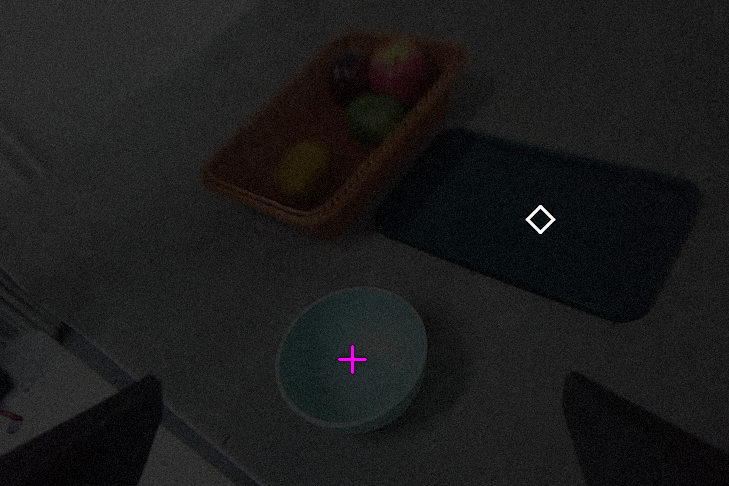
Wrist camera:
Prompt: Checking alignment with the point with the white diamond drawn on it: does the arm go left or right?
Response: Right.

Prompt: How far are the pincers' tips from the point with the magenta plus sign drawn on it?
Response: About 34.1 cm.

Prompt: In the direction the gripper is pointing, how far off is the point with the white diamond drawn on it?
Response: About 38.7 cm.

